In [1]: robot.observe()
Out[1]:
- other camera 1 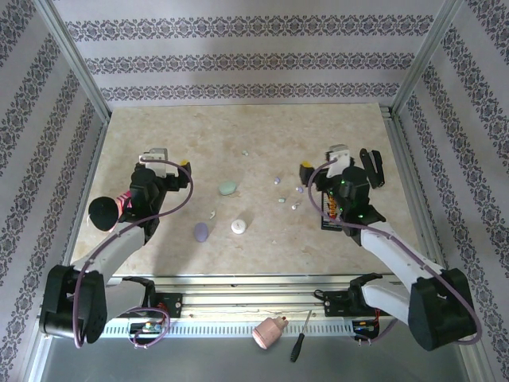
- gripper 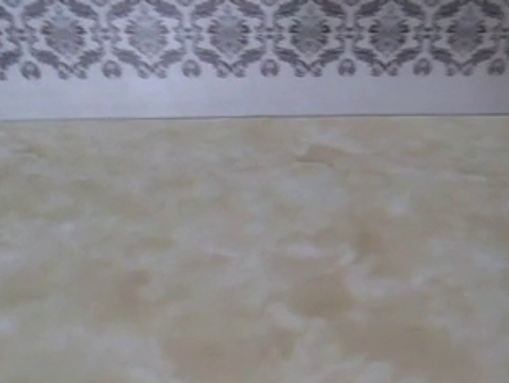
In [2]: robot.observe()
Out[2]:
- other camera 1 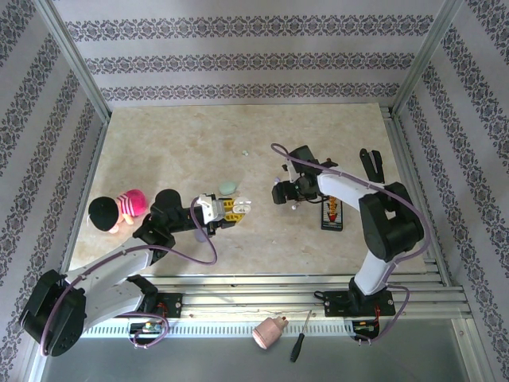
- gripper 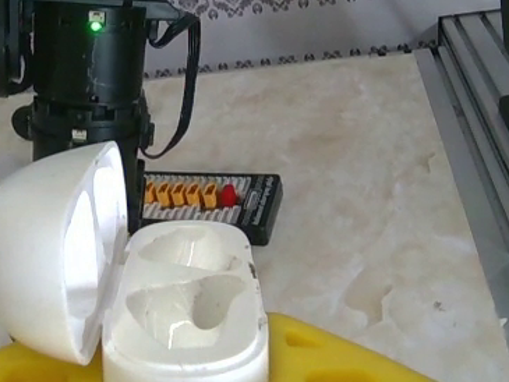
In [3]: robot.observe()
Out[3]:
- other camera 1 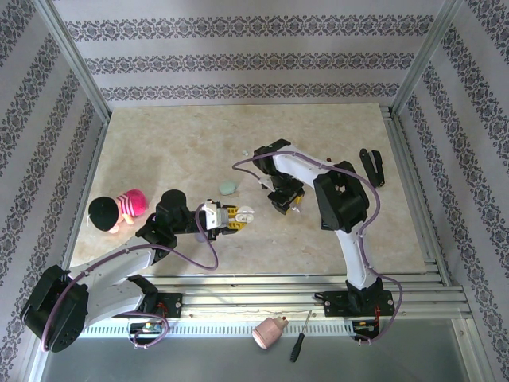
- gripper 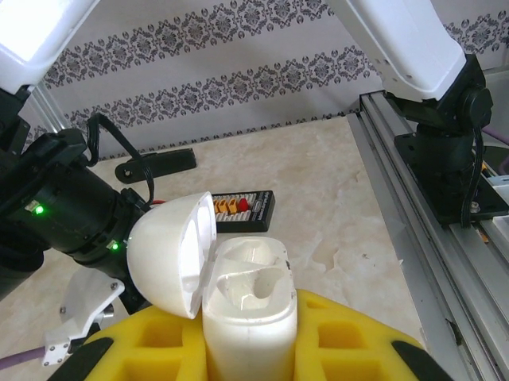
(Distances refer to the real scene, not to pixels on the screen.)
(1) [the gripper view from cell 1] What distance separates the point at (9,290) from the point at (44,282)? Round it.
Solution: 2 cm.
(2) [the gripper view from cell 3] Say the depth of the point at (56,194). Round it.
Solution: 18 cm.
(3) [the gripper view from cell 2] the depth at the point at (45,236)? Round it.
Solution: 7 cm.
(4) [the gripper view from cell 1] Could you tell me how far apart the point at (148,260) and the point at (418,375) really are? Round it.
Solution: 18 cm.
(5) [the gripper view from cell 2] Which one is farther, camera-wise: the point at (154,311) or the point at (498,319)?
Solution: The point at (498,319).
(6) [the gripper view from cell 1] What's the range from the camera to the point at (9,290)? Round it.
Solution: 38 cm.
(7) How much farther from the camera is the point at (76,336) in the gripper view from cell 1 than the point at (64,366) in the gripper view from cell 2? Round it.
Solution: 28 cm.
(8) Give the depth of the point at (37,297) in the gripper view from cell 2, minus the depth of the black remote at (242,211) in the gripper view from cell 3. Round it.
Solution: -36 cm.
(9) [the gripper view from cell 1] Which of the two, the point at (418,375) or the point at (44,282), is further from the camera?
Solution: The point at (44,282).
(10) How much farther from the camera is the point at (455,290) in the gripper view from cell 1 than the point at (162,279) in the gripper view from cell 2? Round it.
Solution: 29 cm.
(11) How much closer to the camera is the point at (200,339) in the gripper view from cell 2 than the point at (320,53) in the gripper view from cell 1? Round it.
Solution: 43 cm.
